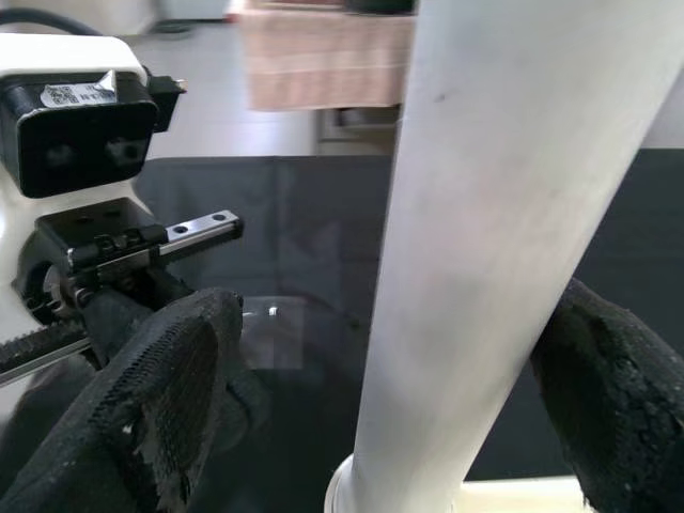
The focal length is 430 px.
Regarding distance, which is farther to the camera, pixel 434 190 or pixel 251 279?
pixel 251 279

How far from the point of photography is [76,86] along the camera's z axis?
5.50 inches

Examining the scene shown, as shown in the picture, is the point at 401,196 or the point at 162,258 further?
the point at 162,258

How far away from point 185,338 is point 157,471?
2.1 cm

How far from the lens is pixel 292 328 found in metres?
0.31

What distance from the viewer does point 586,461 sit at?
72mm

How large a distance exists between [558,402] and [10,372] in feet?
0.64

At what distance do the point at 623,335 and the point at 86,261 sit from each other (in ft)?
0.53

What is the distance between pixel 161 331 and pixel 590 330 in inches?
2.84

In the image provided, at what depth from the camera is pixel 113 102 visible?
0.471 ft

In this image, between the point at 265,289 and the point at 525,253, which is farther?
the point at 265,289

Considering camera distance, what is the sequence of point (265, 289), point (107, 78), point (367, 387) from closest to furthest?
point (367, 387) < point (107, 78) < point (265, 289)

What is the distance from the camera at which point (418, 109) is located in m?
0.06

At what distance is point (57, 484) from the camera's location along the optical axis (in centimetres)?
5.4

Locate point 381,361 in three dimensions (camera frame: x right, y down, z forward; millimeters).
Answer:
(8, 23, 92)

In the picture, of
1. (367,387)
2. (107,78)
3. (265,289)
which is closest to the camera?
(367,387)

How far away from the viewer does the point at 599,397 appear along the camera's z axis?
2.69 inches

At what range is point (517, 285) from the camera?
0.224 feet

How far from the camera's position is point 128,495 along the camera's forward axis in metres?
0.06

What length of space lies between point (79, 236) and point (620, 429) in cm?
17.0

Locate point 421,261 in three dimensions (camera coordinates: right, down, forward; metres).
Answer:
(0.013, 0.002, 0.072)

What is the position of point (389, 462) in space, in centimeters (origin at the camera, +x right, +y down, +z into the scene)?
(1.1, 5.1, 10.5)

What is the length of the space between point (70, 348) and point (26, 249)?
0.144 ft
